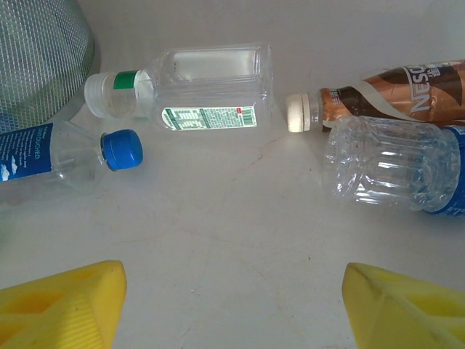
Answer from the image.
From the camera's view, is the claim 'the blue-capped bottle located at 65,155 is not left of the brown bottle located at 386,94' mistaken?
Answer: yes
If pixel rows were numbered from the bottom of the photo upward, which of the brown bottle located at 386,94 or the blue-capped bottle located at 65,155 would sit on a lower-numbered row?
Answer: the blue-capped bottle
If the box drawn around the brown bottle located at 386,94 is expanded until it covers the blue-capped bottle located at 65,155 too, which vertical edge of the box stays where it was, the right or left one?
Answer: right
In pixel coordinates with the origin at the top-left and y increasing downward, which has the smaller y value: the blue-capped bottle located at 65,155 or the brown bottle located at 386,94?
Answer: the brown bottle
